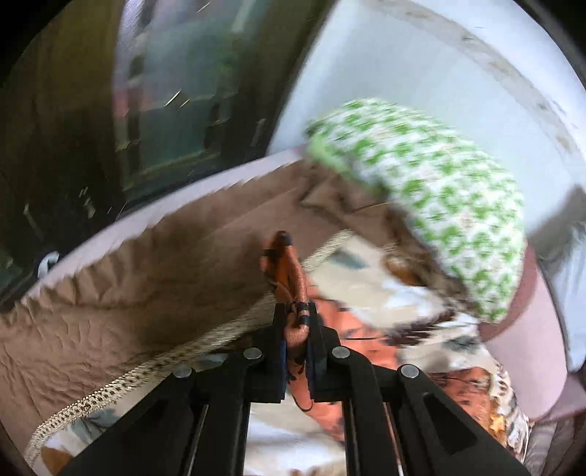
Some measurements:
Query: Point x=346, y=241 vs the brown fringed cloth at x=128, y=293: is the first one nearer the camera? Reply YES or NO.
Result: NO.
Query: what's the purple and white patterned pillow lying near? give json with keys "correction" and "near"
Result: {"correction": "the patterned pillow is green and white, not purple", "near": "the brown cover"}
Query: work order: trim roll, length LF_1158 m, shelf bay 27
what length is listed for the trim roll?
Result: LF_1158 m
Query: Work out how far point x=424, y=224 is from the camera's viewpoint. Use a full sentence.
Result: The distance from the camera to point x=424, y=224 comes out to 0.303 meters.
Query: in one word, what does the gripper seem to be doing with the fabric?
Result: grasping
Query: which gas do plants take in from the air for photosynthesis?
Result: carbon dioxide
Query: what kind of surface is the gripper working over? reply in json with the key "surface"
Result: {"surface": "what looks like a bed with covers and pillows"}
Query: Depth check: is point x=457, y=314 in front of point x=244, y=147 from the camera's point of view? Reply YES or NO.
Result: YES.
